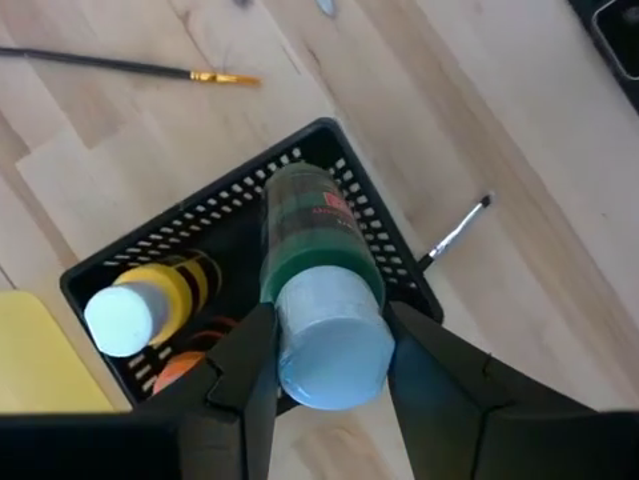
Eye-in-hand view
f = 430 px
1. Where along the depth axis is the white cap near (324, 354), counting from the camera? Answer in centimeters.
8.7 centimeters
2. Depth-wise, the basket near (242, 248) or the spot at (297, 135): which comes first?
the spot at (297, 135)
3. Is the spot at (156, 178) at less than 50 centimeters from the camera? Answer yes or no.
yes
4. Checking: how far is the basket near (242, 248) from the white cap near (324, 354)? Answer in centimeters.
17.3 centimeters
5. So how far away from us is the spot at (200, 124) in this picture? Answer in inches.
9.8 inches
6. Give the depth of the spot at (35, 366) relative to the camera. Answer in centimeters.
25.6 centimeters
